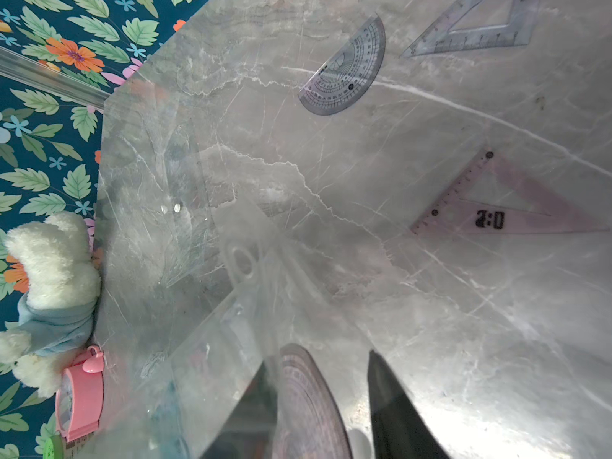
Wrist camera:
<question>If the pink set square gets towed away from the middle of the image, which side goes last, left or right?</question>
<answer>left</answer>
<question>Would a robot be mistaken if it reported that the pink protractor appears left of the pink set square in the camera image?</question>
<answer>no</answer>
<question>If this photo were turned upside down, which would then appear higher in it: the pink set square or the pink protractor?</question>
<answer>the pink protractor</answer>
